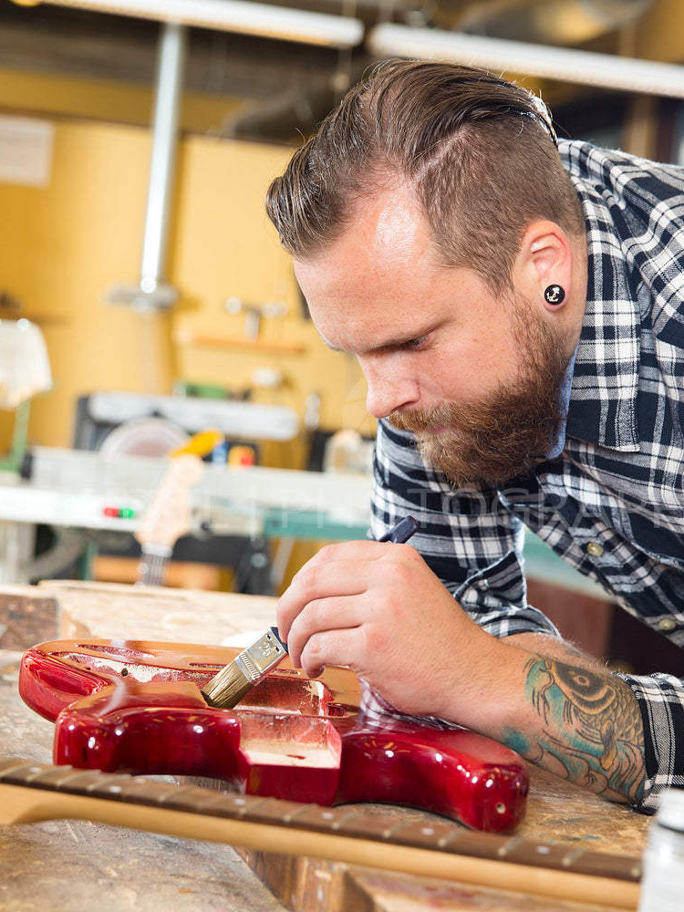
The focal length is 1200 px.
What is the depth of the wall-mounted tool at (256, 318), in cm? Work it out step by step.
Opposite edges: (224, 304), (288, 311)
Physical span across the view ≈ 29.2 cm
Span in the image = √((288 − 224)² + (311 − 304)²) = 64 px
Distance from the camera = focal length × physical span / span in the image = 1200 × 29.2 / 64 = 547.5 cm
